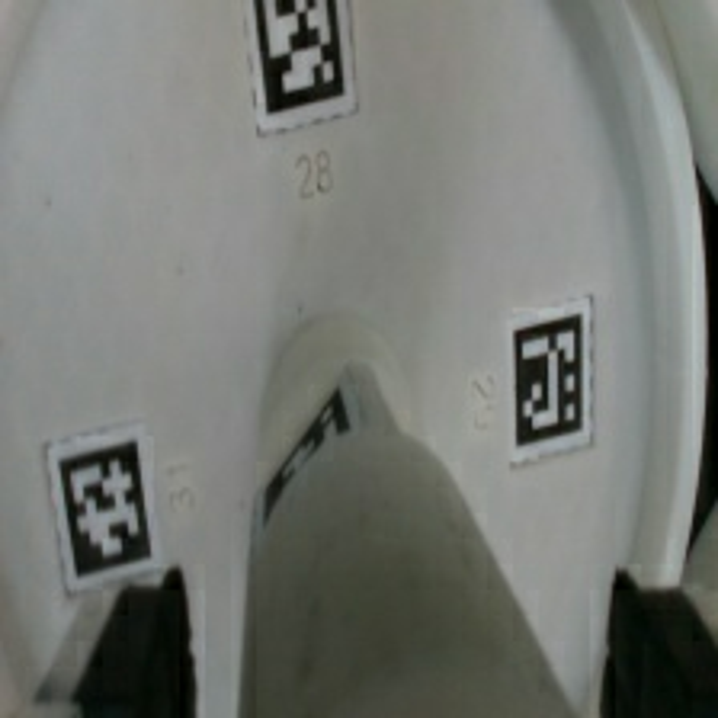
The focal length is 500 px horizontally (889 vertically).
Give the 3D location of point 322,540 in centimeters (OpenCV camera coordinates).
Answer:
(-0.6, 1.4, 6.9)

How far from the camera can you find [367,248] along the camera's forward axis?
132 millimetres

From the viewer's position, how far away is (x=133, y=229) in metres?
0.124

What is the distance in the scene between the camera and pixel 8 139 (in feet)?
0.388

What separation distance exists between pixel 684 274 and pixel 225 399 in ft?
0.402

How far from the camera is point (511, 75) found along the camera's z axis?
130mm

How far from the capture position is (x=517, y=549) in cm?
14.9

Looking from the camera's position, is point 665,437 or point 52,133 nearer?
point 52,133

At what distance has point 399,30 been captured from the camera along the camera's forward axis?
12.5 cm

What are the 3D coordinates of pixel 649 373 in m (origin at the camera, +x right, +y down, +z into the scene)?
(0.081, 0.003, 0.144)

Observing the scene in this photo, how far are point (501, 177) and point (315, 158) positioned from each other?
0.049 meters

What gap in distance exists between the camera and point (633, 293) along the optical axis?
0.141 m

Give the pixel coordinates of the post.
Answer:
(402,530)

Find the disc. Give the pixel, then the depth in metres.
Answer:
(193,225), 0.126 metres

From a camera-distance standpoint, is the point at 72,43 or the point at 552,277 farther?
the point at 552,277

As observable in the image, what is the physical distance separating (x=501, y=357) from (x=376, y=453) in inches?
2.78

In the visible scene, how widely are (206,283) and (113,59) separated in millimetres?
35

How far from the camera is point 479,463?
0.474 ft
